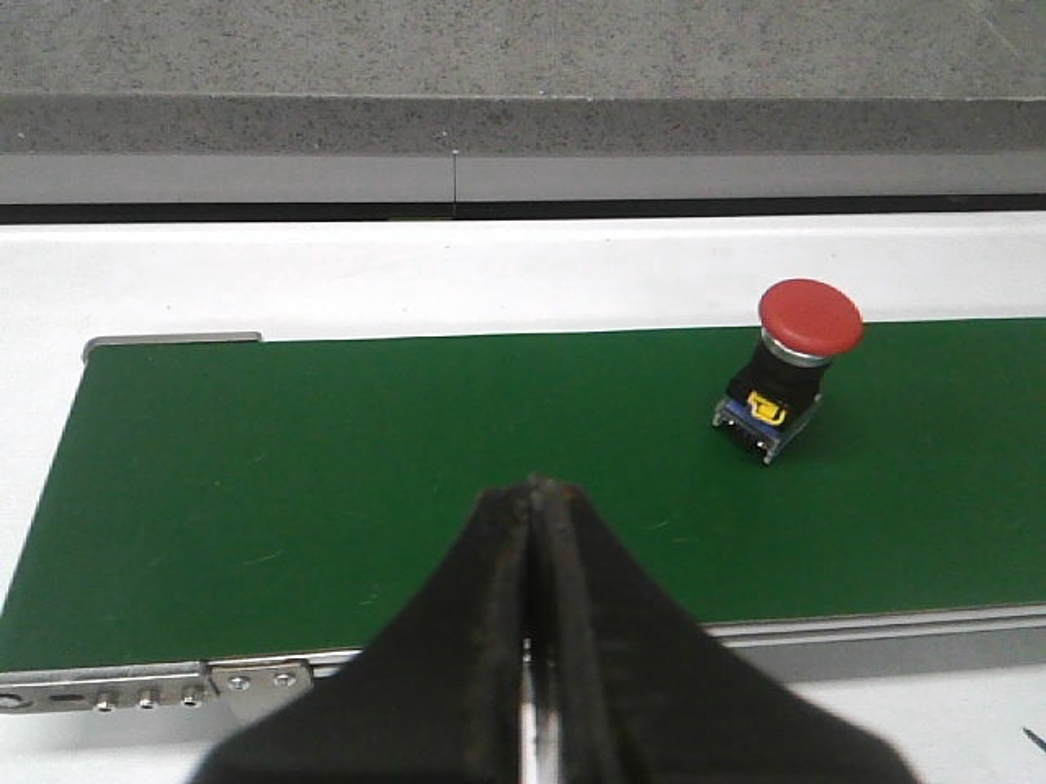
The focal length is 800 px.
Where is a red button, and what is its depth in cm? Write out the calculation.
Pixel: (808, 314)
Endpoints: (761, 304), (862, 330)
Size in pixels = sqrt((862 - 761)**2 + (330 - 304)**2) = 104 px
Physical size ~ 3.7 cm
Distance from the camera = focal length * physical size / size in pixels = 800 * 3.7 / 104 = 28.5 cm
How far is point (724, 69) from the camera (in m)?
0.507
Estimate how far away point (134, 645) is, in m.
0.282
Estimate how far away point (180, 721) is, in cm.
33.2
